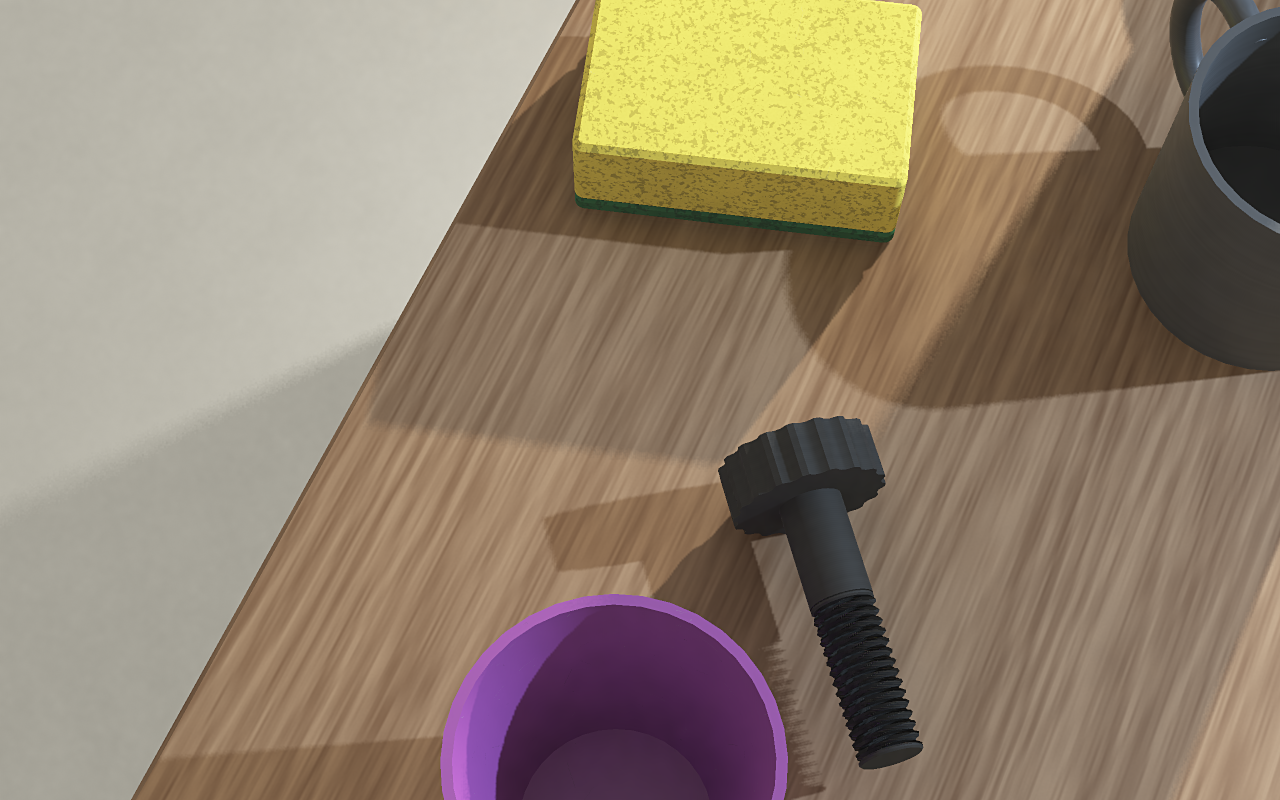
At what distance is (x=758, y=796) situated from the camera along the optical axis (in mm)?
550

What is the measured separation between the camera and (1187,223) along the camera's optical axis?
630 millimetres

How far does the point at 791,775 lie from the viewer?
2.019 feet

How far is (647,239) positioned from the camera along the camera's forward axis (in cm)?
68.8

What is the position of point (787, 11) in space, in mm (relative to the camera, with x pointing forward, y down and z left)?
(678, -127, -48)

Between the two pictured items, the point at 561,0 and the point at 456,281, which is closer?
the point at 456,281

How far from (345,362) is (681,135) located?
1.00 m

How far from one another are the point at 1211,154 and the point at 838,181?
0.14 meters

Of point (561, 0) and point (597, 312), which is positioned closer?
point (597, 312)

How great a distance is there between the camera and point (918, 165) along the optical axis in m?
0.70

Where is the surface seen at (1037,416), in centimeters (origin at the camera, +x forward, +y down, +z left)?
(66.3, 0.5, -12.7)

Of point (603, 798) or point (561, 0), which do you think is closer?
point (603, 798)

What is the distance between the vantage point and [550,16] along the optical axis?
176.3 cm

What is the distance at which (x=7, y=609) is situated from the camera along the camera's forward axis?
1.55 m

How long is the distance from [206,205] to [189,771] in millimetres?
1126

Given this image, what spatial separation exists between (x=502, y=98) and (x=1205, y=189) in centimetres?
116.9

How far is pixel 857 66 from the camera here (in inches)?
26.36
